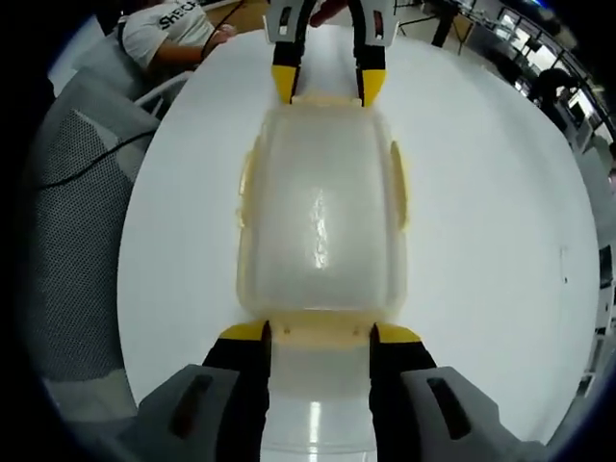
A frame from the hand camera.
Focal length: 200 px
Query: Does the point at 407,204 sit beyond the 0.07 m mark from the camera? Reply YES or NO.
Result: YES
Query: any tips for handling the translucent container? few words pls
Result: grip the rim gently, keep it level
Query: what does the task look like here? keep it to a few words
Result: gripping or moving a plastic container
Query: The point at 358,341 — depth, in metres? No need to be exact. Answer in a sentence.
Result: The camera sees the point at 358,341 at a depth of 0.11 m.
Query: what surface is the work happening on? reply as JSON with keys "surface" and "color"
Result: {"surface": "table", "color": "white"}
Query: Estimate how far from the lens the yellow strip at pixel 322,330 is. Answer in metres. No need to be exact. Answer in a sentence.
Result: The estimated depth of the yellow strip at pixel 322,330 from the camera is 0.11 m.
